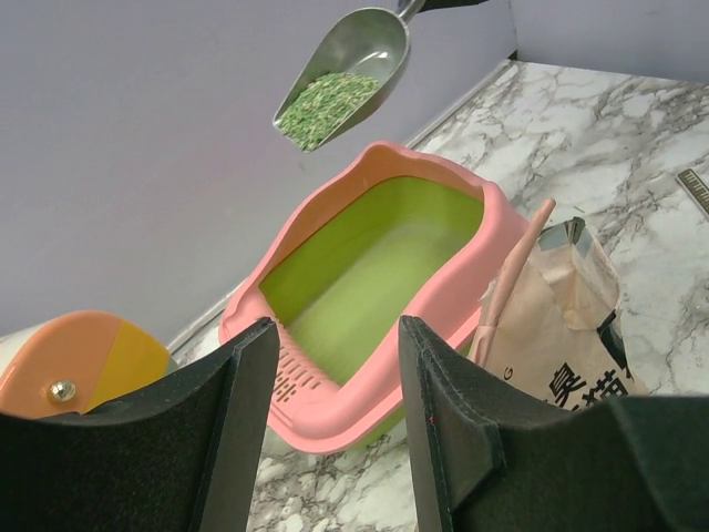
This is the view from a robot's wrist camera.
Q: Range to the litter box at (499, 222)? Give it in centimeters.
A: 41.9
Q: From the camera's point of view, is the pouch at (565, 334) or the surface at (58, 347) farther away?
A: surface at (58, 347)
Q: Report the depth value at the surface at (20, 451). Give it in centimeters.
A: 4.0
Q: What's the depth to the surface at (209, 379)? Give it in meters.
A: 0.089
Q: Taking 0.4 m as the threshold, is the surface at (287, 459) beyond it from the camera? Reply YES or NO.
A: YES
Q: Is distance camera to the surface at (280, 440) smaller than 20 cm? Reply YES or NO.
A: NO
